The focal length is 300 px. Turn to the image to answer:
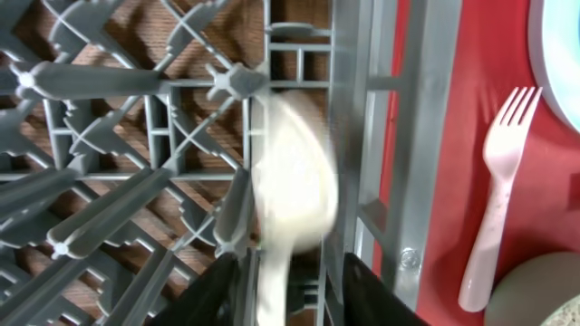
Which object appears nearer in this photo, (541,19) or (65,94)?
(65,94)

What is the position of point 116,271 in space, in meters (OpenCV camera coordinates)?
(-0.112, 0.069, 0.187)

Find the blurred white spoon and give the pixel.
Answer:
(292,196)

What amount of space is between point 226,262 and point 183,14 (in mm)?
135

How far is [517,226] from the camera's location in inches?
8.03

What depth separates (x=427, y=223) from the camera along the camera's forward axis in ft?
0.290

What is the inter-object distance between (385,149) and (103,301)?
188 mm

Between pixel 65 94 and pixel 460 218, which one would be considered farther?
pixel 460 218

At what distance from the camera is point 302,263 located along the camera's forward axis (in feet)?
0.630

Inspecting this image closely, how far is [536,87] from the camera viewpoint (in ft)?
0.583

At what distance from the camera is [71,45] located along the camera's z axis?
142mm

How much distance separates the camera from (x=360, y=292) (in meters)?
0.069

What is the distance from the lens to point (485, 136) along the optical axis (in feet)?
0.606

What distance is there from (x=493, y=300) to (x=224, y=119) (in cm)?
22.5

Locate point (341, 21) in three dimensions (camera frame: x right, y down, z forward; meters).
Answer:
(0.026, -0.073, 0.149)

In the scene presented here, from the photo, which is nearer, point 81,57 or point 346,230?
point 346,230

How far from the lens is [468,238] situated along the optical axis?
204mm

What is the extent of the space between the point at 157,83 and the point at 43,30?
2.73 inches
